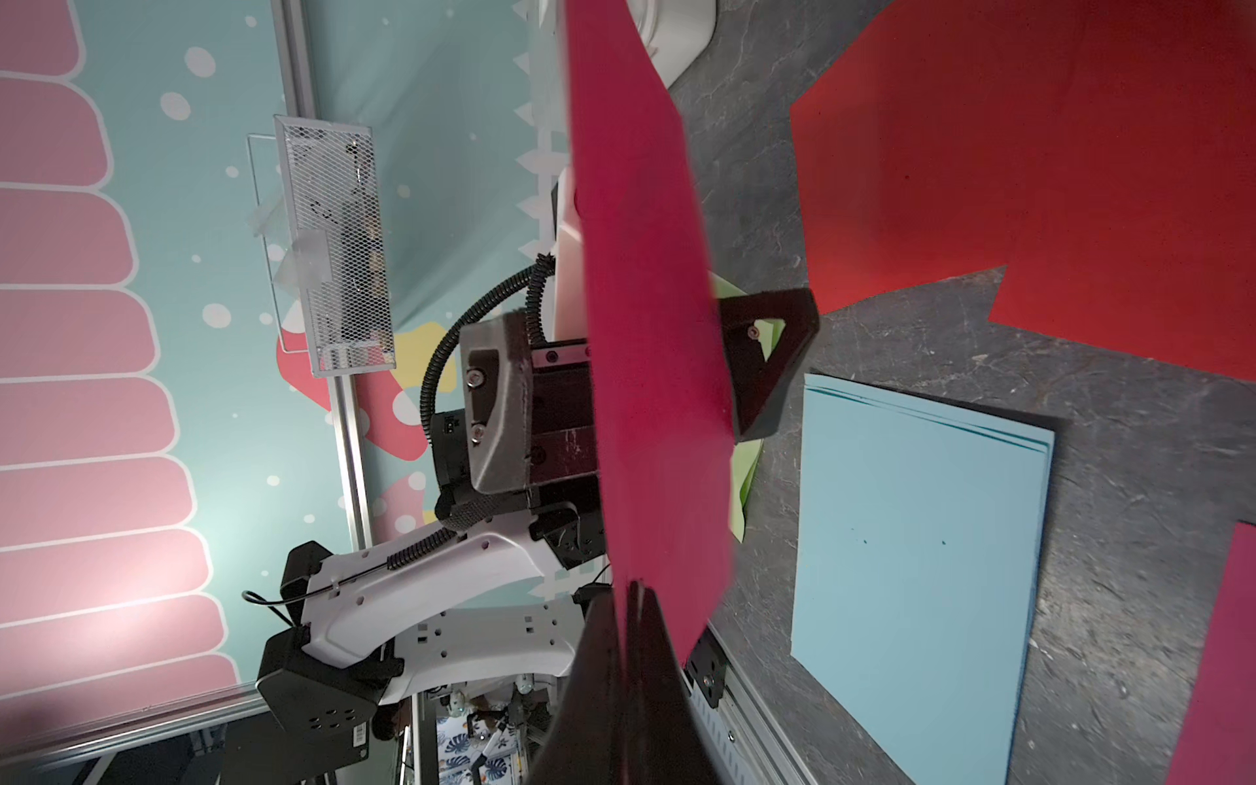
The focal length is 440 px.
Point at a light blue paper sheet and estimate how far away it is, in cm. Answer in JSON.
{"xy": [922, 475], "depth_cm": 25.1}
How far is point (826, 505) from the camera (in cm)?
31.9
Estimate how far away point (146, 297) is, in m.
0.55
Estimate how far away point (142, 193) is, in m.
0.52
